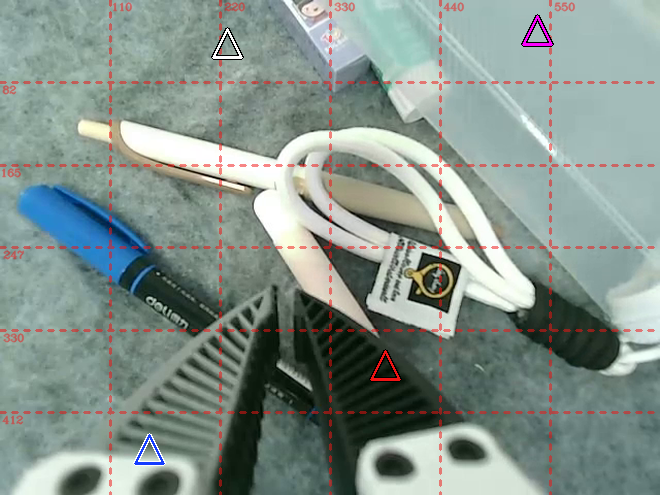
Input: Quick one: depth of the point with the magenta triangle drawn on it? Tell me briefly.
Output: About 154 mm from the camera.
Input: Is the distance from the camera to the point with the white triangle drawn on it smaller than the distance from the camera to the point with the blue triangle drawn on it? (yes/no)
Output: no
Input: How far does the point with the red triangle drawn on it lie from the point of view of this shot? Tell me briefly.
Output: Looks like 100 mm.
